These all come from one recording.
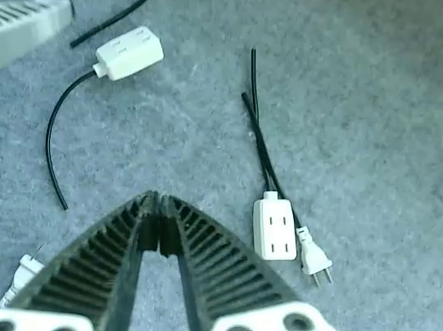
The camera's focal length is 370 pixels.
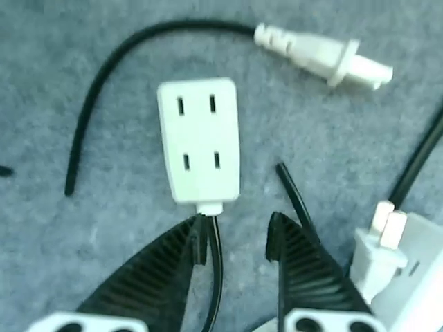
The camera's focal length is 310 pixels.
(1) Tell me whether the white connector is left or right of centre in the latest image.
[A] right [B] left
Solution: A
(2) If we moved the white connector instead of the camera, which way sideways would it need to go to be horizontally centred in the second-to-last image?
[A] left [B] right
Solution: B
